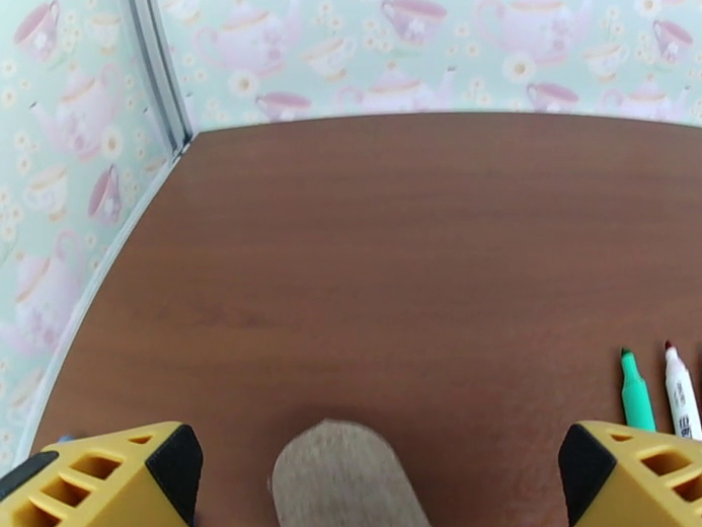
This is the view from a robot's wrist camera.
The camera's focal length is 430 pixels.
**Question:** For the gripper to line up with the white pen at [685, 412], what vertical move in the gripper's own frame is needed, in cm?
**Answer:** 7 cm down in the tool frame.

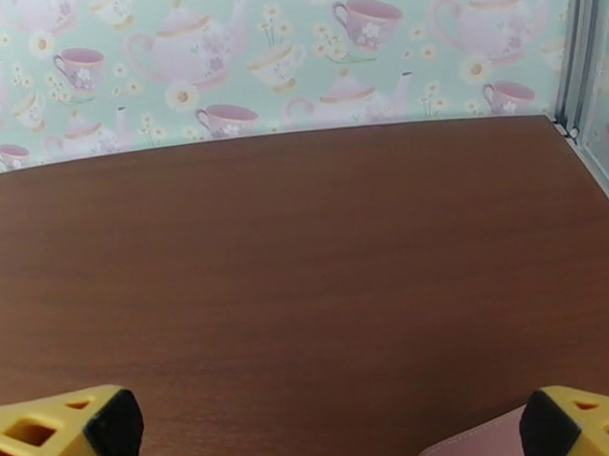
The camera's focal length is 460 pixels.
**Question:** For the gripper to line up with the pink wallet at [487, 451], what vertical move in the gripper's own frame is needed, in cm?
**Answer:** 12 cm down in the tool frame.

